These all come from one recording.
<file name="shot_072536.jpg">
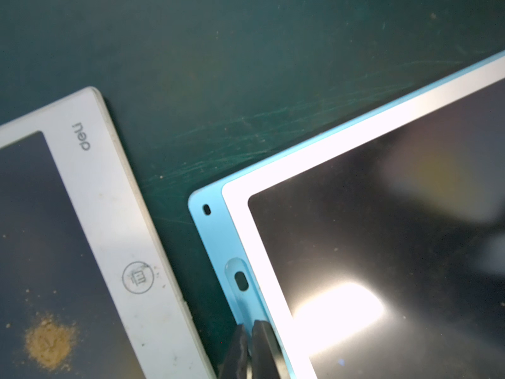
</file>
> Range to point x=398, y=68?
around 108 mm
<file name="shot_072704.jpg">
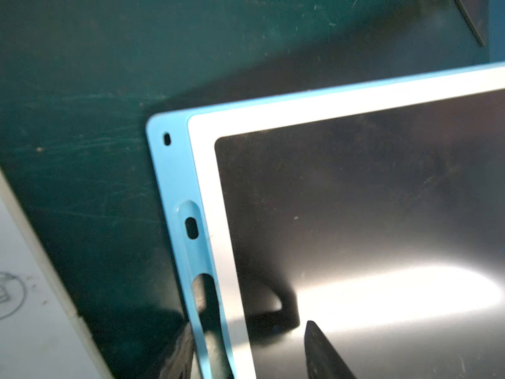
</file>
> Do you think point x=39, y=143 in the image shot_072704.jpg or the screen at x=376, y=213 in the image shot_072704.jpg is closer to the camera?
point x=39, y=143 in the image shot_072704.jpg
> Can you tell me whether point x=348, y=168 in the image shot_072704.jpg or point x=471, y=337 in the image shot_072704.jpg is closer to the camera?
point x=348, y=168 in the image shot_072704.jpg
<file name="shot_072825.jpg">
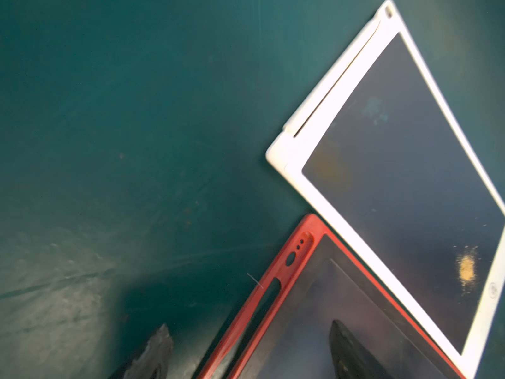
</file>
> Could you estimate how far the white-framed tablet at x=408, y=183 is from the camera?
around 160 mm
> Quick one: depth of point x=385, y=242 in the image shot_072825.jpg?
around 145 mm
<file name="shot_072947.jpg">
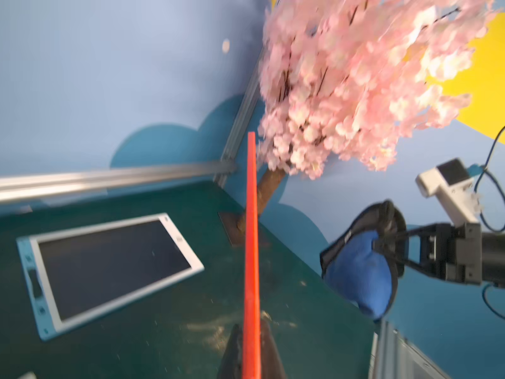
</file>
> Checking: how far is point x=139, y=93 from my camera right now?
around 439 mm
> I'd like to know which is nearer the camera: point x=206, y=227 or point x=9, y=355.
point x=9, y=355
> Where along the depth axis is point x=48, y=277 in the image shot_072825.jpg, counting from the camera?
around 79 mm
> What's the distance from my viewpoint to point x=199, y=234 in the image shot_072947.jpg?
around 548 mm
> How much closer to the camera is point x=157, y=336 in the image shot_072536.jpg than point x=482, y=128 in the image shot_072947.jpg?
369 mm
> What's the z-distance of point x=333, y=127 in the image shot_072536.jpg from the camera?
around 104 mm
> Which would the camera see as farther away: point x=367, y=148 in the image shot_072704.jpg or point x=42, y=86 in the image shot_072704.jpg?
point x=367, y=148 in the image shot_072704.jpg
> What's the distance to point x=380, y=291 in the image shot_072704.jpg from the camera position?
around 98 mm
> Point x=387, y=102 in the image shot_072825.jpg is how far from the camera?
around 159 mm
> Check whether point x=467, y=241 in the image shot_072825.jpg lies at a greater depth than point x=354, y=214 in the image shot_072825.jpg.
yep
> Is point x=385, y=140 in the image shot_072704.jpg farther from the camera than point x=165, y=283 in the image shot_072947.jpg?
nope
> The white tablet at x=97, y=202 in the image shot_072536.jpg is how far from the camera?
around 90 mm
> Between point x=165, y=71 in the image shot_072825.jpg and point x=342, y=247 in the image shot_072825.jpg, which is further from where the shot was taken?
point x=342, y=247 in the image shot_072825.jpg
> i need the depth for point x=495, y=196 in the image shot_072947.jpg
around 458 mm
